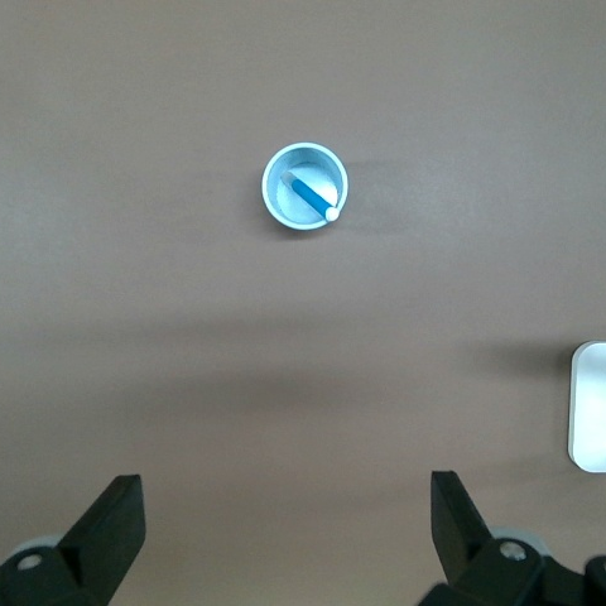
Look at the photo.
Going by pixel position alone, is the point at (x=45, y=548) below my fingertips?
Yes
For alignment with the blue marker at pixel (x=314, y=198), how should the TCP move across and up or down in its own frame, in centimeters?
0.9 cm right; 13.3 cm up
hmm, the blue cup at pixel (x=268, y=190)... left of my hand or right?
Left
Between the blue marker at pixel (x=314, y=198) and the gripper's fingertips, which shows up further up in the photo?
The blue marker at pixel (x=314, y=198)
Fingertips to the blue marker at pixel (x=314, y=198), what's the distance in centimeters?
42.1 cm
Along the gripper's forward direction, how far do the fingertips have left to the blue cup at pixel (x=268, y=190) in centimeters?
38.2 cm
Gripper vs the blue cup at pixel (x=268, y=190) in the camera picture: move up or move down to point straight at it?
Up
